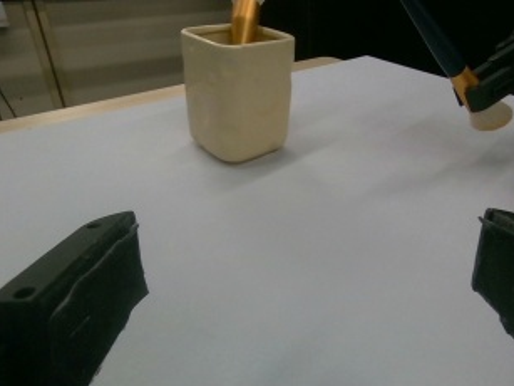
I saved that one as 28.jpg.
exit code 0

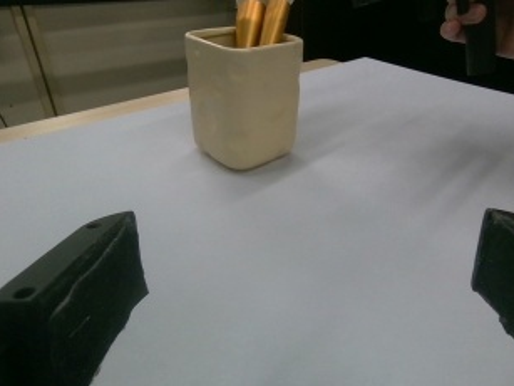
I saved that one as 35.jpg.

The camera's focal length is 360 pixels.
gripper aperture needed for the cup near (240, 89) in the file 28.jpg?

95 millimeters.

